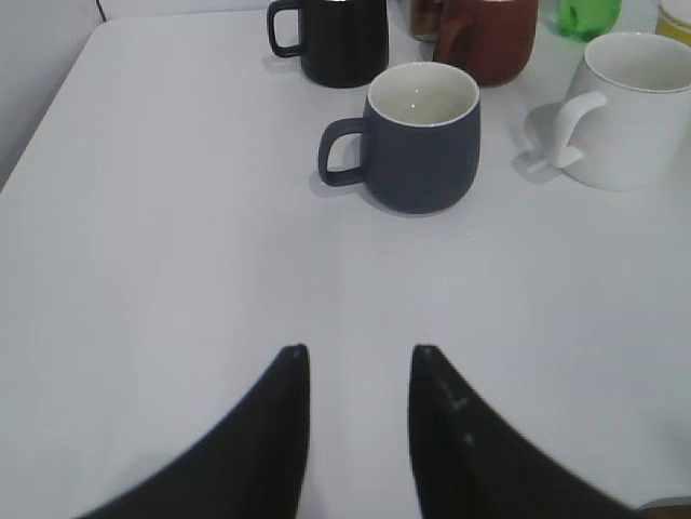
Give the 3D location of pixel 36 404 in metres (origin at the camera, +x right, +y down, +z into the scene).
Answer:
(-0.178, 0.094, 0.308)

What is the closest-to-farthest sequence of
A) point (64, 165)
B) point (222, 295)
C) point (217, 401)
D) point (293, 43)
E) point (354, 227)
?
point (217, 401) → point (222, 295) → point (354, 227) → point (64, 165) → point (293, 43)

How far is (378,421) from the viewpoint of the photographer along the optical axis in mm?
292

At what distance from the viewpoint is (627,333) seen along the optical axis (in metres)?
0.322

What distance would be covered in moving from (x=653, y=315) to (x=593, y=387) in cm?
6.9

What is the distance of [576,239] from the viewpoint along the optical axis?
374 mm

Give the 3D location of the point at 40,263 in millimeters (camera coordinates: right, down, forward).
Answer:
(-217, 15, 381)

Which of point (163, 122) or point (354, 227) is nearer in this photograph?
point (354, 227)

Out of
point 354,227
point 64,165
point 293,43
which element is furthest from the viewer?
point 293,43

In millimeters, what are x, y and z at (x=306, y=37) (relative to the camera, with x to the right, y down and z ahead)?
(-37, -192, 502)

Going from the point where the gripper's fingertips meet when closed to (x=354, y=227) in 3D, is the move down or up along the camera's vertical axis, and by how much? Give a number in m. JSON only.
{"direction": "up", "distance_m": 0.046}

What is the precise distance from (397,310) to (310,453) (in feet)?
0.339

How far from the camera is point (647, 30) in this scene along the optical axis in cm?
57.1

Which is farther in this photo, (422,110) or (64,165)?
(64,165)

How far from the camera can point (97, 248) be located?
0.389m

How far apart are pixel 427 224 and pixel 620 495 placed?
0.202 m

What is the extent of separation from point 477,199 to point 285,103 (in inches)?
8.36

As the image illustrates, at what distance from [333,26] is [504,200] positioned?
0.726ft

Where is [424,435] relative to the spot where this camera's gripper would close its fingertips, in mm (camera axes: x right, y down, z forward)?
(12, 0, -21)

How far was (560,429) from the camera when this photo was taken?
0.285 meters

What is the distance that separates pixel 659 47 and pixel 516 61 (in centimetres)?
12.2

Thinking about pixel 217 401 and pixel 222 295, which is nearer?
pixel 217 401

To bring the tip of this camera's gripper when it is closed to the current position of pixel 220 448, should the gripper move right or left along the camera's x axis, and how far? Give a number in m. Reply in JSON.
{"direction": "left", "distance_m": 0.021}

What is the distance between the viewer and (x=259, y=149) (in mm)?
460

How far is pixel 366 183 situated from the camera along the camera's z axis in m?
0.404

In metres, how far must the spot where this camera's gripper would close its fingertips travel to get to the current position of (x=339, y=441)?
0.180

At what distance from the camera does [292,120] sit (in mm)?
486
